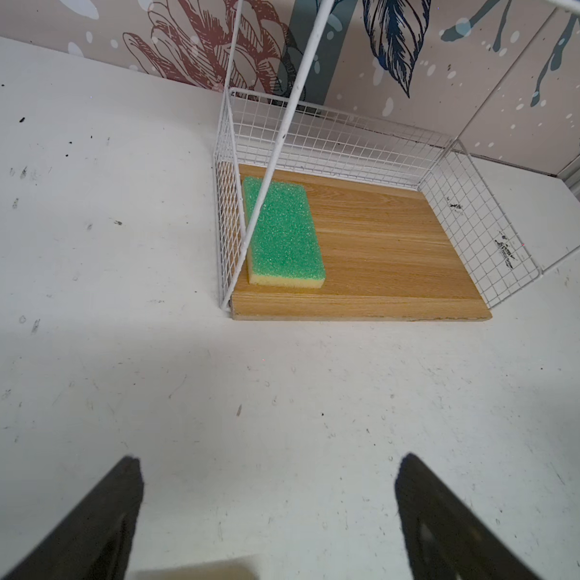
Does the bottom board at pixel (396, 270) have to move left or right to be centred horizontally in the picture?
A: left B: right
A
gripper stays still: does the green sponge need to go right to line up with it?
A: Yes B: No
B
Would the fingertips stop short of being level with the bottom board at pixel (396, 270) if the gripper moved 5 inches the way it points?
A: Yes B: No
A
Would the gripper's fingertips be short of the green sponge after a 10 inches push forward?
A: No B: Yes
A
